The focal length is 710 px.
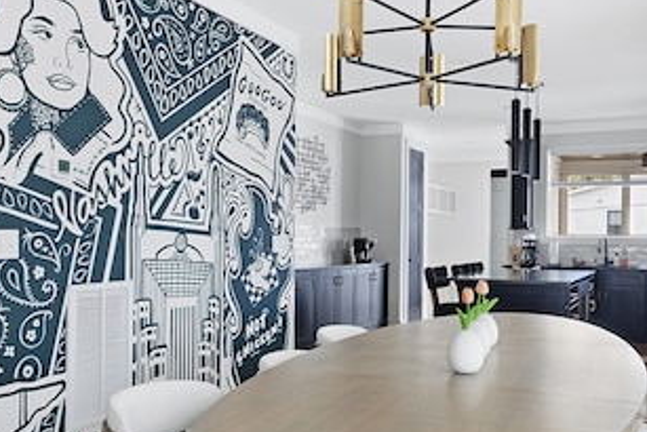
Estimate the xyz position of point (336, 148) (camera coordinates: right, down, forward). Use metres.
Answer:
(0.16, -0.83, 8.83)

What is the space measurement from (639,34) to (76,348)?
4376 mm

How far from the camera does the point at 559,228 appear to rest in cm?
889

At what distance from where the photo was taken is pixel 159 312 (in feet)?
12.7

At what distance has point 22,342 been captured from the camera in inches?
121

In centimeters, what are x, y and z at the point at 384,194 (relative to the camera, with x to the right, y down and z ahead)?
(80, -27, 920)

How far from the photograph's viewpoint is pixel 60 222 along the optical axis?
3.27m

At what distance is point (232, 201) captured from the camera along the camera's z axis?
4531 millimetres

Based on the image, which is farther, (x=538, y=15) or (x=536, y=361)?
(x=538, y=15)

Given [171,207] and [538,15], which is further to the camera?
[538,15]

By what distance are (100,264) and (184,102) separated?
1.10 m

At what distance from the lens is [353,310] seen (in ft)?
26.2

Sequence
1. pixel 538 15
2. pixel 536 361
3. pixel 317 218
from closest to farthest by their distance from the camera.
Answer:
pixel 536 361 < pixel 538 15 < pixel 317 218

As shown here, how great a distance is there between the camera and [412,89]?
23.4 ft

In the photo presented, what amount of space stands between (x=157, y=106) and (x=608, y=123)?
627cm

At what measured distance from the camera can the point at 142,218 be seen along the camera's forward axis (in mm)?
3745

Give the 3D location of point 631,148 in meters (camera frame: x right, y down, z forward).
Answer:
(3.67, -0.80, 8.36)

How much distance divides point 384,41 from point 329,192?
10.8 feet

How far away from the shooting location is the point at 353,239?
900cm

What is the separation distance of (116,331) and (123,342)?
0.07 m

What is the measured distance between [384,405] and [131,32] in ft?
9.05

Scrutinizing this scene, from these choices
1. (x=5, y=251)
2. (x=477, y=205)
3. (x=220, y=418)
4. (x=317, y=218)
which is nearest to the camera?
(x=220, y=418)

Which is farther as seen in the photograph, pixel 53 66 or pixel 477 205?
pixel 477 205
